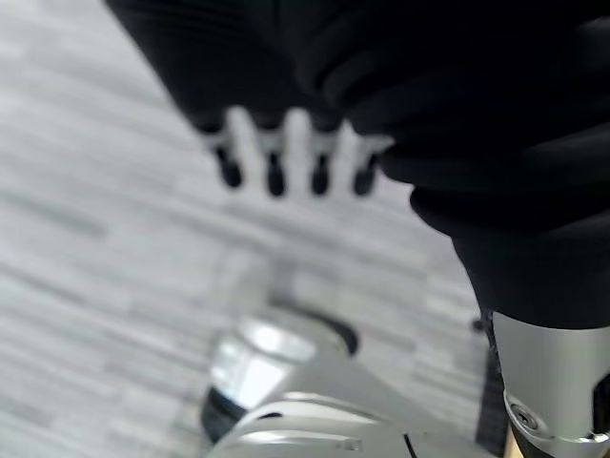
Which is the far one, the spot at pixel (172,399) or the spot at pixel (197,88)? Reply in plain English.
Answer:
When the spot at pixel (172,399) and the spot at pixel (197,88) are compared by camera distance, the farther is the spot at pixel (172,399).
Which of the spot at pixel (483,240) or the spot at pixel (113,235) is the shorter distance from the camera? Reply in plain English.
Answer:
Of the spot at pixel (483,240) and the spot at pixel (113,235), the one in front from the camera's view is the spot at pixel (483,240).
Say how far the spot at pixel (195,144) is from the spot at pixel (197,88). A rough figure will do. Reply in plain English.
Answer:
As the crow flies, the spot at pixel (195,144) to the spot at pixel (197,88) is 567 millimeters.
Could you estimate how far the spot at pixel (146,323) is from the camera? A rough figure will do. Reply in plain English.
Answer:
The camera depth at the spot at pixel (146,323) is 525 millimeters.
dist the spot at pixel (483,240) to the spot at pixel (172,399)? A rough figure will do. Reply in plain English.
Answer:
The actual distance between the spot at pixel (483,240) and the spot at pixel (172,399) is close to 559 millimeters.
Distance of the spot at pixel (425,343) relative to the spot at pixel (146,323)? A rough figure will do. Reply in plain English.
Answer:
The direct distance between the spot at pixel (146,323) and the spot at pixel (425,343) works out to 496 millimeters.
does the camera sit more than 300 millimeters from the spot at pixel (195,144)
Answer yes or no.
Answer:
yes
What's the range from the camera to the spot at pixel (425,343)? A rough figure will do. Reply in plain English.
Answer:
The distance between the lens and the spot at pixel (425,343) is 539 millimeters.
